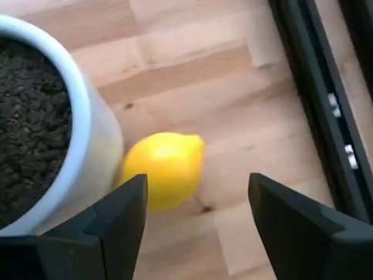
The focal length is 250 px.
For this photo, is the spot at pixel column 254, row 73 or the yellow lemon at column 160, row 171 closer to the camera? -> The yellow lemon at column 160, row 171.
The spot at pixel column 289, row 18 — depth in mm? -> 185 millimeters.
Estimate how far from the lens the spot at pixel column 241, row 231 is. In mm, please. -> 177 millimeters.
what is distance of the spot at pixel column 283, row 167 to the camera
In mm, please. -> 185 millimeters.
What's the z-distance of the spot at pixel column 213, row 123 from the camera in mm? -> 182 millimeters.
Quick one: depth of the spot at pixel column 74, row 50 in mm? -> 176 millimeters.
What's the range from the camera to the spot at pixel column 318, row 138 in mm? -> 186 millimeters.
